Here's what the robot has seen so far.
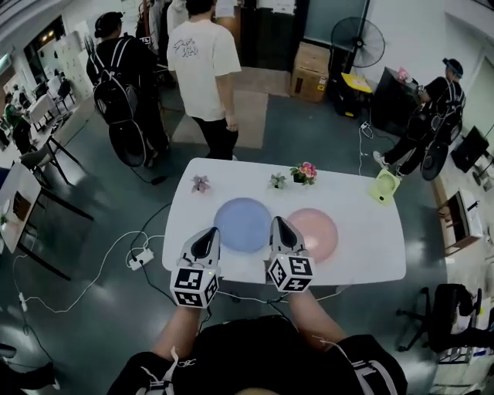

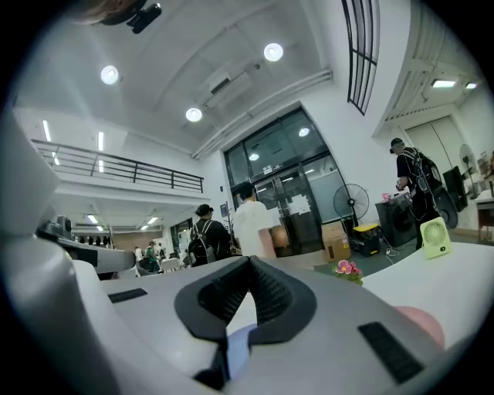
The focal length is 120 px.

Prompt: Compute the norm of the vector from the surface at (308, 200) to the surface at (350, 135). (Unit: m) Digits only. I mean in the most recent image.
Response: 2.35

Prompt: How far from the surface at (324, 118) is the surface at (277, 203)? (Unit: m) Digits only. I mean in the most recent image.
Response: 3.20

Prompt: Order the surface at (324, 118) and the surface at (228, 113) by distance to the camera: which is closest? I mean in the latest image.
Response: surface at (324, 118)

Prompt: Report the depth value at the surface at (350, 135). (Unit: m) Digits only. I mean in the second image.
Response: 2.52

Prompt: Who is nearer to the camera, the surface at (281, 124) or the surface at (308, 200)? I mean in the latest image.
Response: surface at (308, 200)

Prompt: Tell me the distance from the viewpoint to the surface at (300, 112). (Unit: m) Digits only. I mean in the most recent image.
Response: 3.64

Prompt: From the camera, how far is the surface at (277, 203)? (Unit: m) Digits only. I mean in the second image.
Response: 3.85

